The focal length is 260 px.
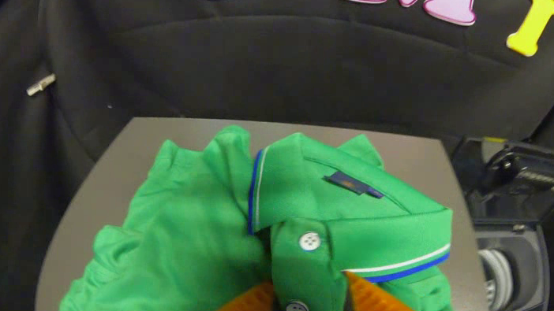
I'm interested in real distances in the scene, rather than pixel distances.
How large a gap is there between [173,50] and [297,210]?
69.3 cm

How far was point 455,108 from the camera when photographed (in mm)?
683

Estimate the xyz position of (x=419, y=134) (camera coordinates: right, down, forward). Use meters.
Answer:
(0.482, -0.093, 0.788)

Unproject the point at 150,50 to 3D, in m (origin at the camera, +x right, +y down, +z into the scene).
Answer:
(-0.377, -0.351, 0.628)

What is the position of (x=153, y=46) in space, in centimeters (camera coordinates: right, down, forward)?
(-36.3, -36.1, 61.6)

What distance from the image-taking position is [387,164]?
0.755ft

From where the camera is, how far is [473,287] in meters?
0.128

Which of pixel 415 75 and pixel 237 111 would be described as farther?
pixel 237 111

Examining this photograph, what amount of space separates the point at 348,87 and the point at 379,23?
232 millimetres

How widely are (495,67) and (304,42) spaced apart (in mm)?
588

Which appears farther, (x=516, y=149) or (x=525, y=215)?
(x=525, y=215)

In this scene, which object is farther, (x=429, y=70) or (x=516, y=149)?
(x=429, y=70)

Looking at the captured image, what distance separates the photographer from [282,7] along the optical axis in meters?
0.531

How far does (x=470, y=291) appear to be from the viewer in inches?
4.96

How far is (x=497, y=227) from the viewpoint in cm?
38.7

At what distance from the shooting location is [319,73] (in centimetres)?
66.8

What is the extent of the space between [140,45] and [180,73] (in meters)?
0.173

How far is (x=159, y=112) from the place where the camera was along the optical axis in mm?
805

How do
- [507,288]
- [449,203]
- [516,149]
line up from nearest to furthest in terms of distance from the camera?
[449,203] → [516,149] → [507,288]

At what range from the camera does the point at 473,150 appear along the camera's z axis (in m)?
0.270

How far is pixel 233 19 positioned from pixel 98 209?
578 millimetres

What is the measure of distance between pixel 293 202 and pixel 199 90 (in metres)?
0.691

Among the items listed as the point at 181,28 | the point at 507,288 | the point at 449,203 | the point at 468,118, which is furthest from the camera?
the point at 468,118
